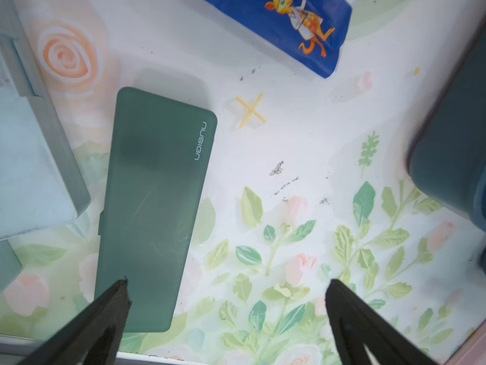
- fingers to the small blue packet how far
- 167 millimeters
